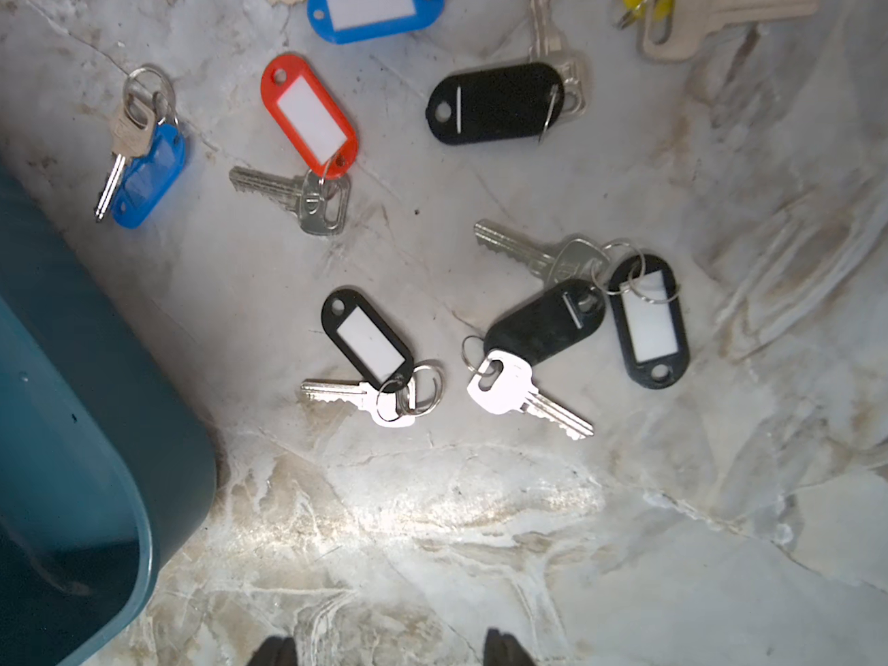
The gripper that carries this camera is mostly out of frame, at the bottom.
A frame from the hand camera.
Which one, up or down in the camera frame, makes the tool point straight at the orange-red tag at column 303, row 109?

up

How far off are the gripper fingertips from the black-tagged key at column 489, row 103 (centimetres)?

about 16.9 centimetres

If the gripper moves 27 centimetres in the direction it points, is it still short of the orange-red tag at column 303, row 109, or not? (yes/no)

no

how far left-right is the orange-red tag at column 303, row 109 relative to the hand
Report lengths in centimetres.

3.6 centimetres to the left

